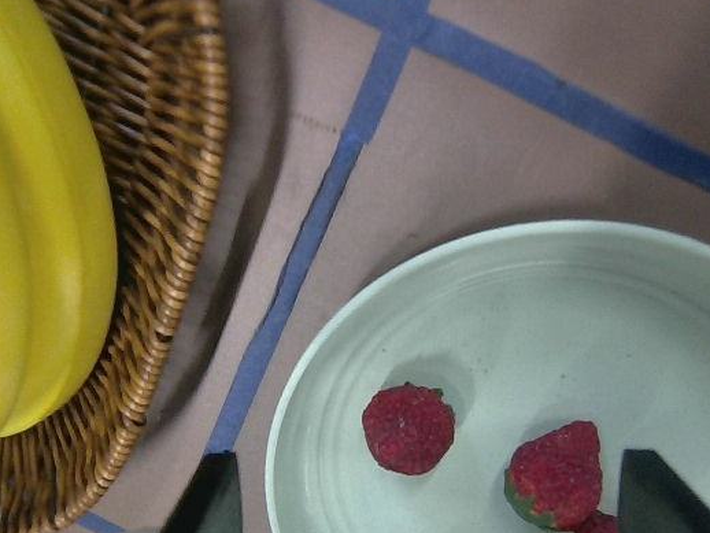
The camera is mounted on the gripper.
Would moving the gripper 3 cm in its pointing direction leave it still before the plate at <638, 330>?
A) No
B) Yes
B

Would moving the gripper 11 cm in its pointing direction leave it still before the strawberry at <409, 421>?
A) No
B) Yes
A

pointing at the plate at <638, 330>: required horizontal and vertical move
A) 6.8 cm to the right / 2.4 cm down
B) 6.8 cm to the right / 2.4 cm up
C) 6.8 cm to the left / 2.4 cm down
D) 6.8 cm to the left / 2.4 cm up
B

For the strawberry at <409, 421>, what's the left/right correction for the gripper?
0.4 cm to the left

